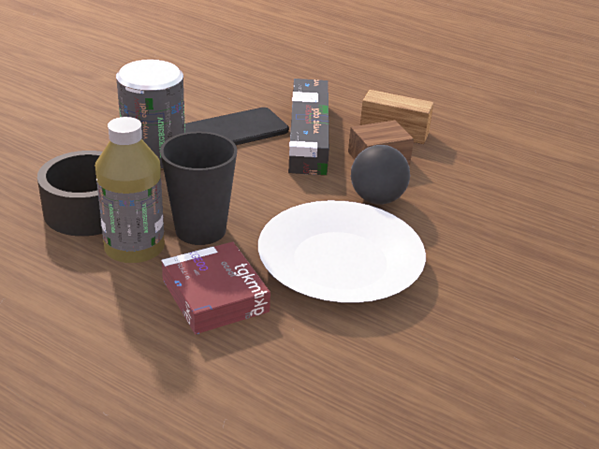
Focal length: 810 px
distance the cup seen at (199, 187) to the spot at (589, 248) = 423 mm
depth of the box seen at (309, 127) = 975 mm
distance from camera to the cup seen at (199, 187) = 783 mm
